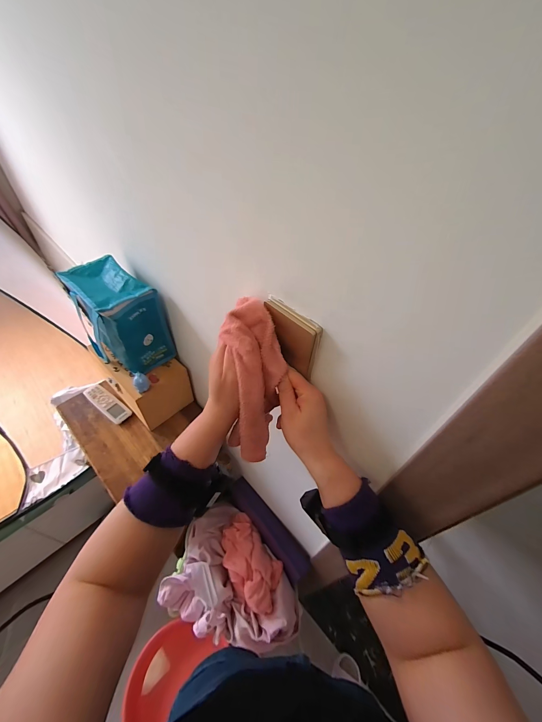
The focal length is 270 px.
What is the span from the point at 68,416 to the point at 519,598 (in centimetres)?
184.6

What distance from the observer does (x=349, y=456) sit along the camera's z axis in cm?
39.7

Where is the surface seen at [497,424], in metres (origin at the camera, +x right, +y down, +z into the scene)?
(0.170, 0.048, 0.206)

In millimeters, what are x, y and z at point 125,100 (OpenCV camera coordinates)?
(-618, -1103, 1164)

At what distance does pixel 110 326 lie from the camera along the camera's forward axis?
601mm

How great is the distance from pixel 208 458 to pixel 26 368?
1.438 metres

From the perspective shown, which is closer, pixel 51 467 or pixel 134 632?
pixel 134 632

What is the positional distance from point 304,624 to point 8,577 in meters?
1.207

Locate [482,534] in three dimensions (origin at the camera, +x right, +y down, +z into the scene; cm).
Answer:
(98.2, 80.4, 127.6)

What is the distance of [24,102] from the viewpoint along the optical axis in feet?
3.361

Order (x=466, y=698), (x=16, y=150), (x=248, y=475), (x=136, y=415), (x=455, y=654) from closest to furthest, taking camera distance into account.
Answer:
(x=466, y=698)
(x=455, y=654)
(x=136, y=415)
(x=248, y=475)
(x=16, y=150)

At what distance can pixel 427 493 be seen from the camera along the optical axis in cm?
29.3

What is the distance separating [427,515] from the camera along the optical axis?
31.1 cm

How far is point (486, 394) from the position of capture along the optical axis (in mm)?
202

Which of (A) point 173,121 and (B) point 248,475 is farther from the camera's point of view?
(A) point 173,121

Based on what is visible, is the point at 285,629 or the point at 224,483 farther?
the point at 285,629

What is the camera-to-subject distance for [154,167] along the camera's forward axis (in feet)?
4.494

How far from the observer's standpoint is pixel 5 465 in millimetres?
1068

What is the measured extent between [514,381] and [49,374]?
1645 millimetres

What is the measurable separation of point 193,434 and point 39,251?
74.59 inches

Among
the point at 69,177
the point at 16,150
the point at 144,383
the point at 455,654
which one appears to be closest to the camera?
the point at 455,654

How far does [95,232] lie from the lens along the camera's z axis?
1.353 metres

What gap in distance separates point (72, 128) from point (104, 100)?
0.177 m
